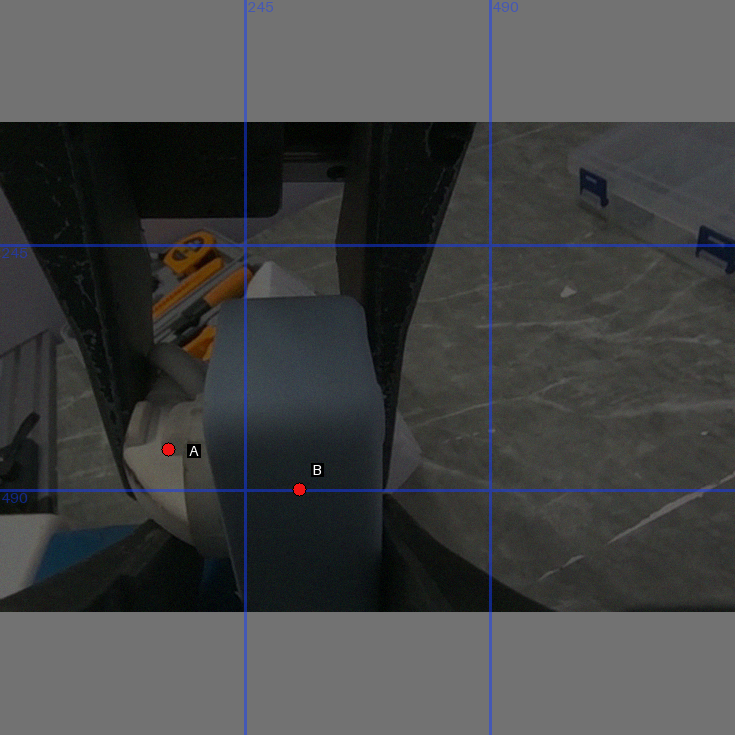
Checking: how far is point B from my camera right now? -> 0.095 m.
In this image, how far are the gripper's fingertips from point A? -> 0.044 m.
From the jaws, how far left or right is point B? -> 0.004 m to the right.
